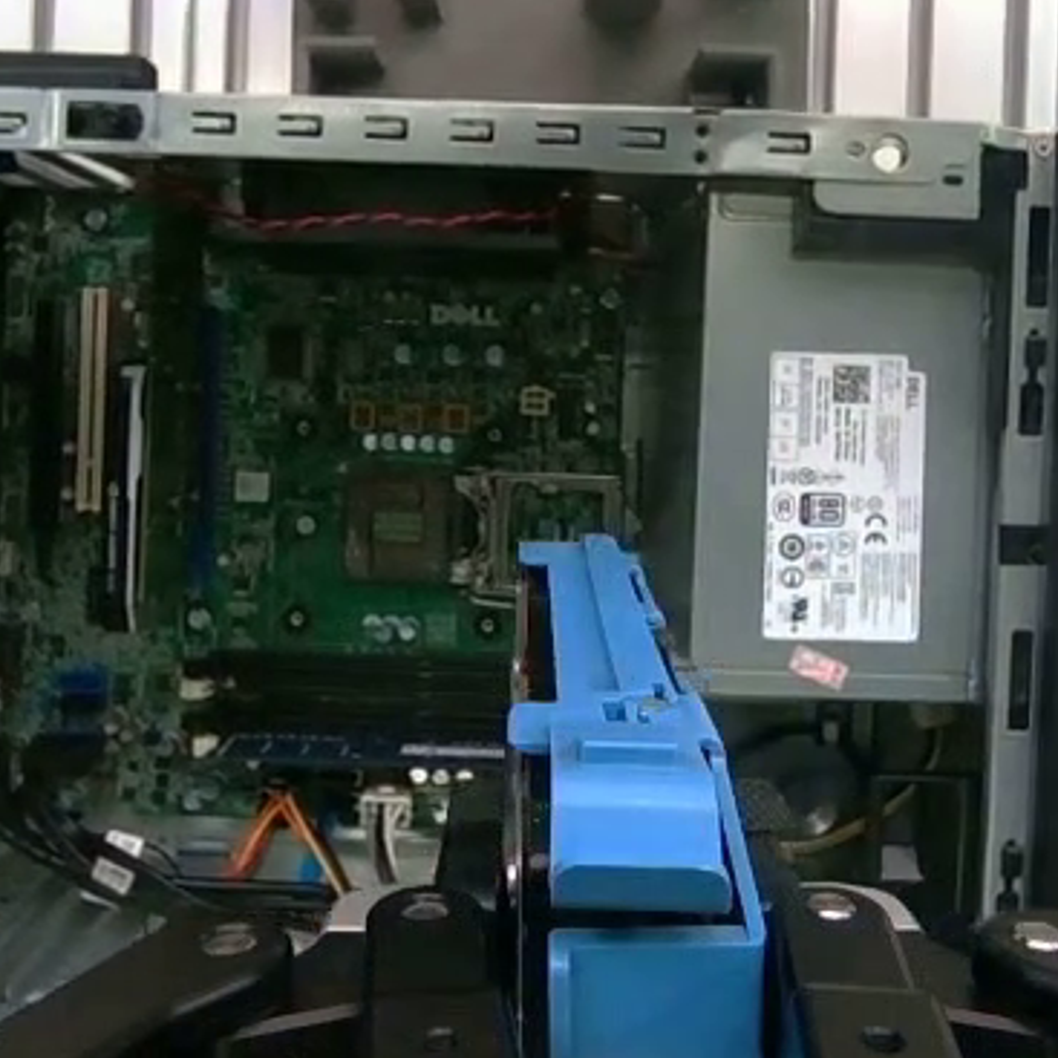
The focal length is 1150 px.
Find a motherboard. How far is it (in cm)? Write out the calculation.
Position in the image: (286, 454)
Opposite edges: (1, 498), (626, 518)
Apparent size = sqrt((626 - 1)^2 + (518 - 498)^2) = 625 px
Physical size ≈ 24.4 cm
Depth = focal length * physical size / apparent size = 1150 * 24.4 / 625 = 44.9 cm
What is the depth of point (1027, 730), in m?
0.300
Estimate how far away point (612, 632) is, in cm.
18.3
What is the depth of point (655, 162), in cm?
29.5
